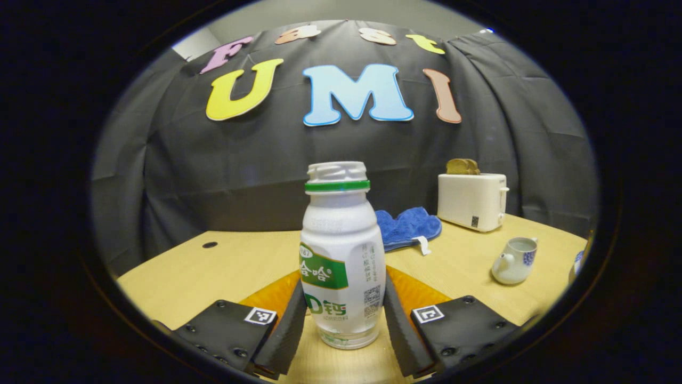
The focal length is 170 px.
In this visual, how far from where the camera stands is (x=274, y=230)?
0.545m

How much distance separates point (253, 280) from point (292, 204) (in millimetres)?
307

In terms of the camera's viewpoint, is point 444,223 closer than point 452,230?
No

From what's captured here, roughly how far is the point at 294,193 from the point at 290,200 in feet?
0.088

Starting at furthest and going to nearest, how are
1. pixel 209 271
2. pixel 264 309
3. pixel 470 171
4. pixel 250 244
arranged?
pixel 250 244
pixel 470 171
pixel 209 271
pixel 264 309

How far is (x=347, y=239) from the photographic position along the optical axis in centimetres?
8.8

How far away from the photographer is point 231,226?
20.99 inches

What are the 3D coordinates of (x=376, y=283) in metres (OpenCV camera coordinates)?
(0.023, 0.064, 0.095)

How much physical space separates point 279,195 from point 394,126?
454 mm

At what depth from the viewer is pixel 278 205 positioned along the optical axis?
0.524 meters

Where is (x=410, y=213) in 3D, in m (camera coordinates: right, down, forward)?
(0.199, 0.058, 0.454)

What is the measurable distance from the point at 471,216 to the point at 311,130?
21.92 inches

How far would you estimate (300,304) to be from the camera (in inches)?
3.52

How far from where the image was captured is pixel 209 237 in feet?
1.637

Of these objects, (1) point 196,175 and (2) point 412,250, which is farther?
(1) point 196,175

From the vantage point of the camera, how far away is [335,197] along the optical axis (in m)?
0.093

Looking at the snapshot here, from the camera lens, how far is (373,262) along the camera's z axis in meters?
0.093

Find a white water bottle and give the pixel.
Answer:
(341, 250)
